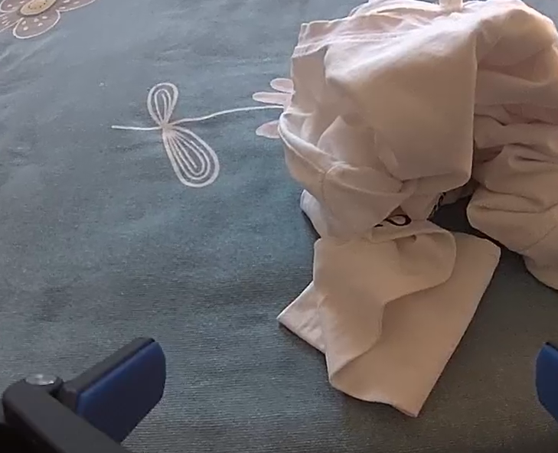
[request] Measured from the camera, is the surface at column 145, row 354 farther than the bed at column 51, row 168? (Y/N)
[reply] N
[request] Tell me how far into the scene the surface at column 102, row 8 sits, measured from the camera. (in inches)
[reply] I'd estimate 24.2 in.
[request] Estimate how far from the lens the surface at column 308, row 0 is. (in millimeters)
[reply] The depth is 564 mm.
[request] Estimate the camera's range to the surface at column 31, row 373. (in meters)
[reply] It's about 0.306 m away.
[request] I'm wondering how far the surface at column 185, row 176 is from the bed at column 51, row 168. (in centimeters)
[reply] It's about 11.7 cm.
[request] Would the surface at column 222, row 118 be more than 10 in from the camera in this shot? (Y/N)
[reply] Y
